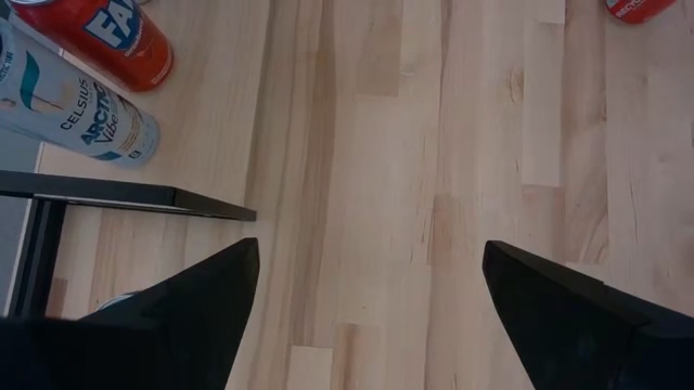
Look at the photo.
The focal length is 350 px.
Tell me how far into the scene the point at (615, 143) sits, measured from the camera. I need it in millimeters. I'd say 379 millimeters.
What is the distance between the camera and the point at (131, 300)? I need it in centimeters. 6.5 centimeters or so.
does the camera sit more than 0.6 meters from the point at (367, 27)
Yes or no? No.
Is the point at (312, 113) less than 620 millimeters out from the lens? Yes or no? Yes.
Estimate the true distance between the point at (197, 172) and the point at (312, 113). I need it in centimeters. Best guess: 13.4 centimeters.
